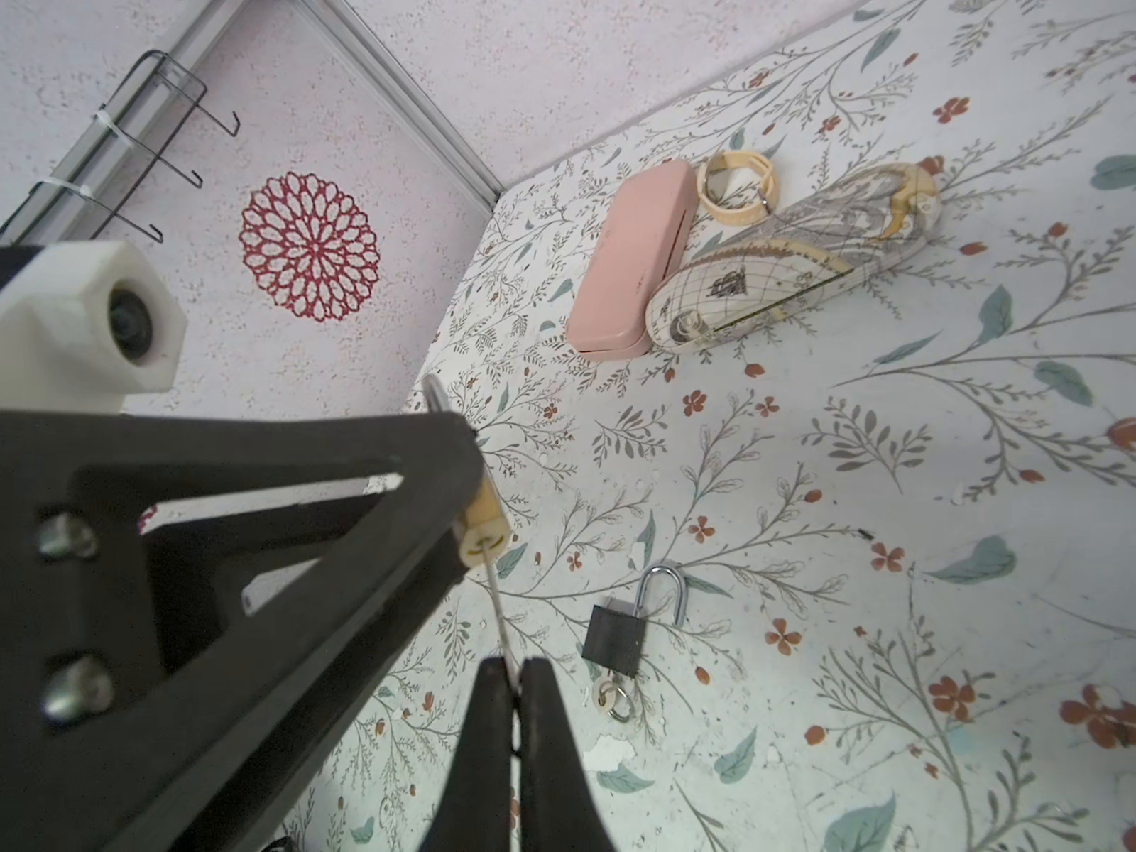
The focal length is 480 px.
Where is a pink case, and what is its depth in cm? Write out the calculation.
Pixel: (629, 258)
Endpoints: (598, 360), (671, 160)
Apparent size = √((671 − 598)² + (360 − 160)²) = 213 px
Actual size ≈ 16.9 cm
Distance = focal length × actual size / apparent size = 480 × 16.9 / 213 = 38.1 cm
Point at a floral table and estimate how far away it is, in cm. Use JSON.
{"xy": [946, 517], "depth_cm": 19.8}
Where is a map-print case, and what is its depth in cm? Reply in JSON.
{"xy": [799, 250], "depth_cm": 26.0}
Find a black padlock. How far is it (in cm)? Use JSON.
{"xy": [613, 640], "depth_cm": 26.0}
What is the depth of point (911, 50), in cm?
31.6
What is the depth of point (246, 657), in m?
0.07
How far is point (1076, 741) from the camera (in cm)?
15.1
